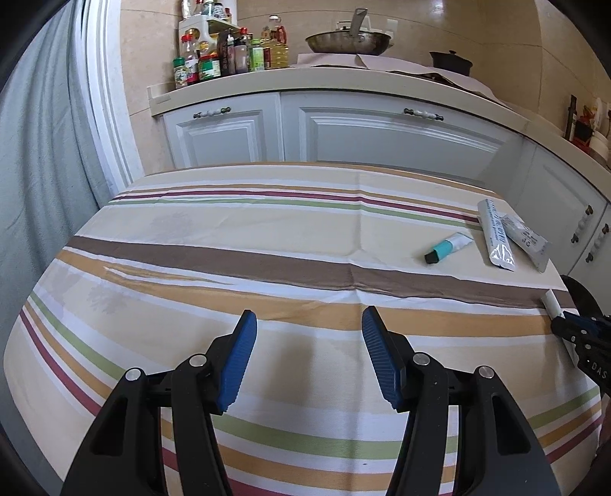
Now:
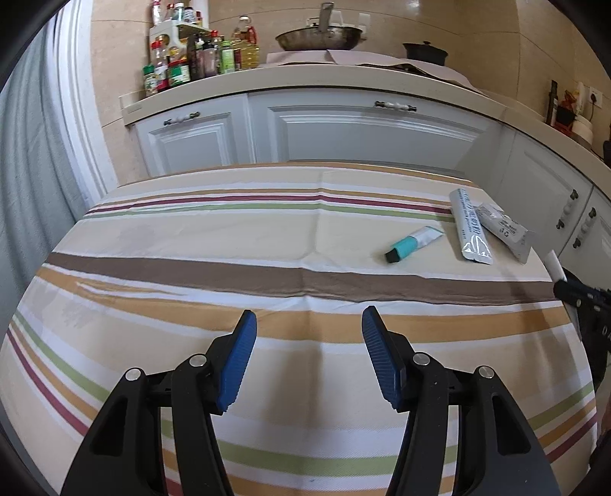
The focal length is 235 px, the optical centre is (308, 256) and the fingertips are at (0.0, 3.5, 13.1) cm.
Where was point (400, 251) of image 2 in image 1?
[438, 253]
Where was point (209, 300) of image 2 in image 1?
[259, 290]
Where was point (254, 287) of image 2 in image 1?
[304, 280]
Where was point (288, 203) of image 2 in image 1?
[329, 202]
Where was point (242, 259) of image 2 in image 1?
[290, 252]
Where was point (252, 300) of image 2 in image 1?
[303, 292]
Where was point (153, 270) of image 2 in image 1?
[194, 259]
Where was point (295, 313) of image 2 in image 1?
[346, 306]
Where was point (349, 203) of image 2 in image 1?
[387, 206]
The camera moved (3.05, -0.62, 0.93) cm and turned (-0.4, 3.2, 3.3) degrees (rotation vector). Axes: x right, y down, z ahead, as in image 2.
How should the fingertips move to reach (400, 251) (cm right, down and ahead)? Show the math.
Match in image 1: (438, 253)
Lens distortion: too large to triangulate
Estimated depth: about 18.5 cm
Right of the camera: about 7.6 cm
Down from the camera: about -0.4 cm
Offset = (right, down, depth) - fingertips = (7.6, -0.4, 18.5) - (0.0, 3.5, 13.1) = (7.6, -3.9, 5.4) cm
Would the fingertips close on that exact spot? no
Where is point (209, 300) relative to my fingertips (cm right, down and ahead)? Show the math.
Match in image 1: (259, 290)
Lens distortion: too large to triangulate
Estimated depth: about 17.2 cm
Right of the camera: about -7.9 cm
Down from the camera: about 3.5 cm
Offset = (right, down, depth) - fingertips = (-7.9, 3.5, 17.2) - (0.0, 3.5, 13.1) = (-7.9, 0.0, 4.1) cm
Would the fingertips close on that exact spot? no
